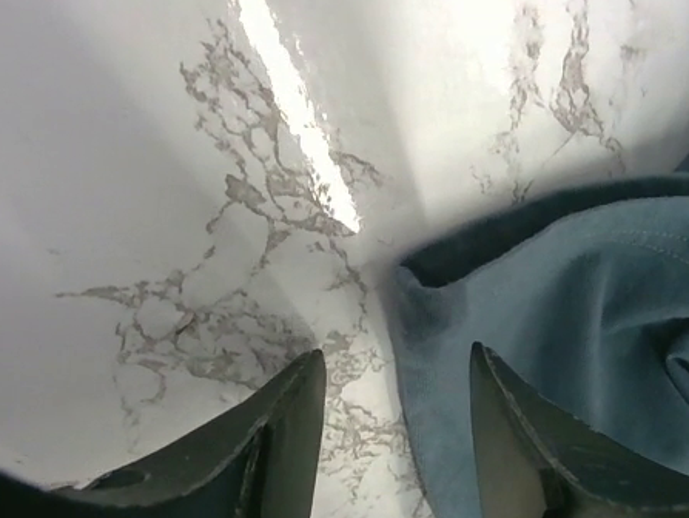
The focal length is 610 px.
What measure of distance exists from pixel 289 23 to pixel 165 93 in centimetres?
2.6

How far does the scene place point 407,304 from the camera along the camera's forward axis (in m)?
0.155

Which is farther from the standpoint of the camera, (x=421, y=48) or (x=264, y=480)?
(x=421, y=48)

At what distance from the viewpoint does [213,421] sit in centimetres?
9.9

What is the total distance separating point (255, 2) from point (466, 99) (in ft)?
0.175

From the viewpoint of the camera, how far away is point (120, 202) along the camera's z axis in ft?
0.371

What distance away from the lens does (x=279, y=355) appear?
0.480ft

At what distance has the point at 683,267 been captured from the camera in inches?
6.76

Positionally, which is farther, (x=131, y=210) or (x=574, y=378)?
(x=574, y=378)

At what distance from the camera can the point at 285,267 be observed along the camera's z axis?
0.136m

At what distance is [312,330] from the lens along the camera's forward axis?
0.148 metres

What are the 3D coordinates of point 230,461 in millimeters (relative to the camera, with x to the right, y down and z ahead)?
(-15, 27, 81)

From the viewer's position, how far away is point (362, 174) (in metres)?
0.135

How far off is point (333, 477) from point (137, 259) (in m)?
0.092

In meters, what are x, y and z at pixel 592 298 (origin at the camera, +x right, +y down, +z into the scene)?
(0.075, 0.012, 0.176)

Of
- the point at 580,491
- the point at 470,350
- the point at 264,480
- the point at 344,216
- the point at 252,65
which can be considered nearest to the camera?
the point at 580,491

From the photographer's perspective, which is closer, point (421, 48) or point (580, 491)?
point (580, 491)

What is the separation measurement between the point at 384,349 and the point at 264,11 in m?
0.089

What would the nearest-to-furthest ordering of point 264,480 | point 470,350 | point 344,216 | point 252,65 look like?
point 264,480, point 252,65, point 344,216, point 470,350

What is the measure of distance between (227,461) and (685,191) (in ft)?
0.493

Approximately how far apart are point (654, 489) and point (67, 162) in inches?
3.98

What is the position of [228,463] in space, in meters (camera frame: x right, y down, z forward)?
(-0.015, 0.027, 0.080)

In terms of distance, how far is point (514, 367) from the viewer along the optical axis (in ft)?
0.597
